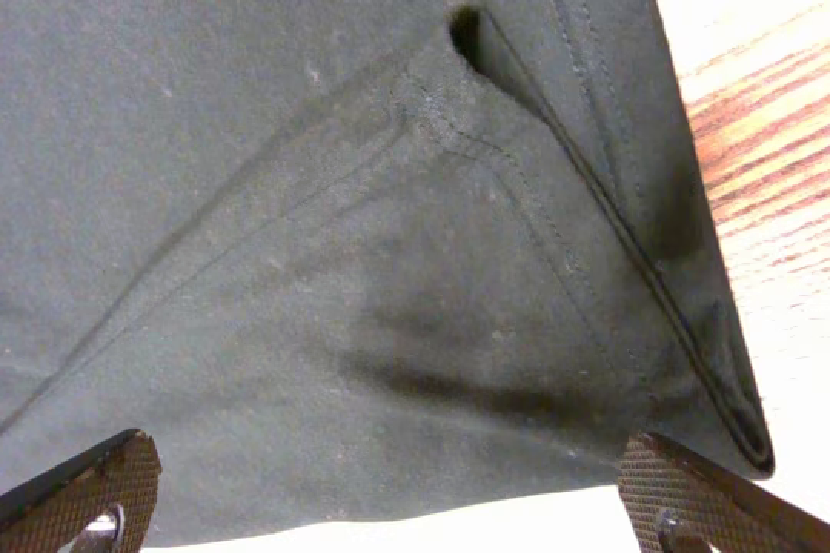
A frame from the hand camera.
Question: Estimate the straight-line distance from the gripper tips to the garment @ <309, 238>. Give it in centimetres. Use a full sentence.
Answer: The straight-line distance between the gripper tips and the garment @ <309, 238> is 9.1 centimetres.

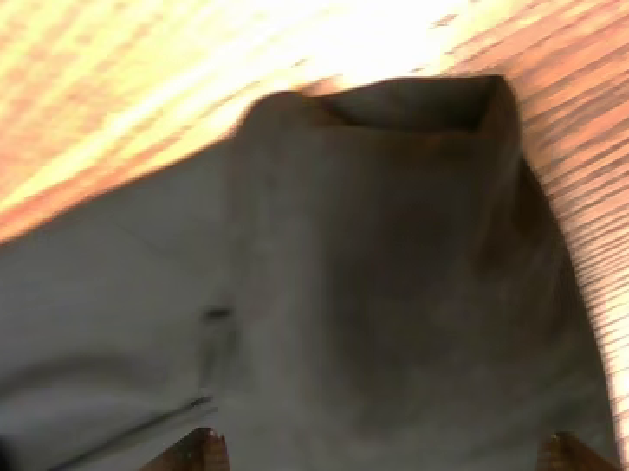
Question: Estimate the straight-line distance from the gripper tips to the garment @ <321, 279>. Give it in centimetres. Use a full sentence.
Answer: The straight-line distance between the gripper tips and the garment @ <321, 279> is 9.8 centimetres.

